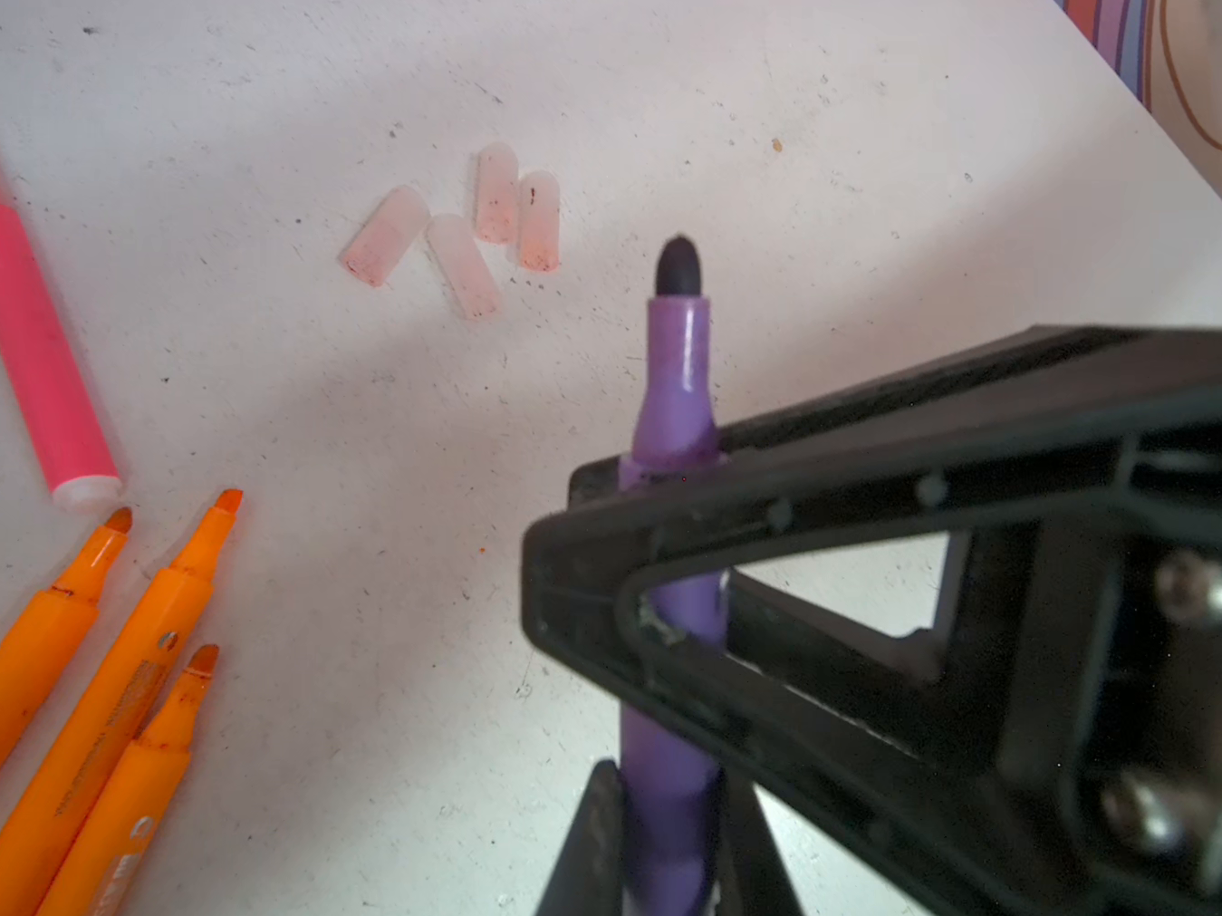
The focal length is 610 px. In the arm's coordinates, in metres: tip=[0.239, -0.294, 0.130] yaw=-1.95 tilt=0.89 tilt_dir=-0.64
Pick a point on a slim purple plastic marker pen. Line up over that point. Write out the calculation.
Slim purple plastic marker pen: at (671, 775)
Spot straight below the gripper: (658, 805)
Offset right in the picture ≈ -0.003 m
Offset up in the picture ≈ 0.005 m
Picture right, in the arm's axes = (cos(yaw), sin(yaw)) = (cos(-1.95), sin(-1.95)) = (-0.370, -0.929)
Picture up, in the arm's axes = (-sin(yaw), cos(yaw)) = (0.929, -0.370)
Move = offset right × picture right + offset up × picture up = -0.003 × (-0.370, -0.929) + 0.005 × (0.929, -0.370) = (0.006, 0.001) m
Goal = tip + move = (0.239, -0.294) + (0.006, 0.001) = (0.245, -0.293) m
Length of the move = √(0.006² + 0.001²) = 0.006 m
Lined up to begin with (within 0.02 m)? 0.006 < 0.02, so yes
